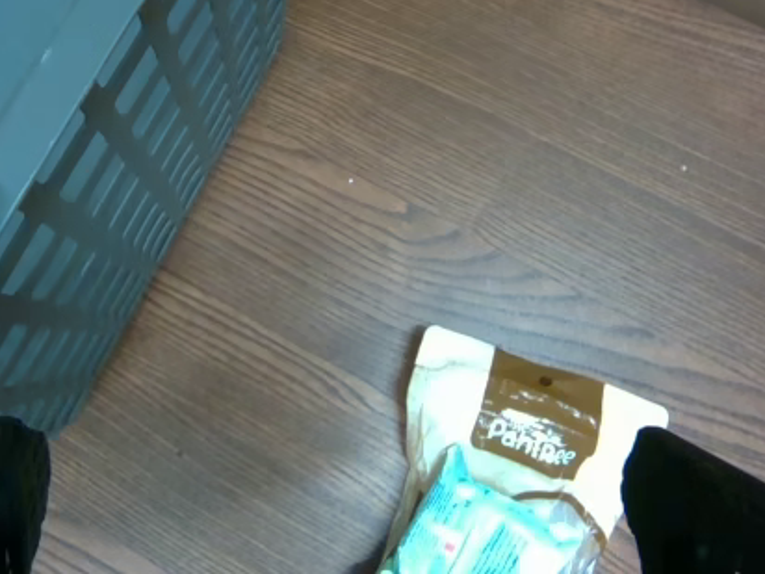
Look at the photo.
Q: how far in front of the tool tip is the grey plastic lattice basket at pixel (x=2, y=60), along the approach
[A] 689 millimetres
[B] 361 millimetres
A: B
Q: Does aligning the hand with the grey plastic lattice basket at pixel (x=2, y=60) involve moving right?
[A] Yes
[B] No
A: B
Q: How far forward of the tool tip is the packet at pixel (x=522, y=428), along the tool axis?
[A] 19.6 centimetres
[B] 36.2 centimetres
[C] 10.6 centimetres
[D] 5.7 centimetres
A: A
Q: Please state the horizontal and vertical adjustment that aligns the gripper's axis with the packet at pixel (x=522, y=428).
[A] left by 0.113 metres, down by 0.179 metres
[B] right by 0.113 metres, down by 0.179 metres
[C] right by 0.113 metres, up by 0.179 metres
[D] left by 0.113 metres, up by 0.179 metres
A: B
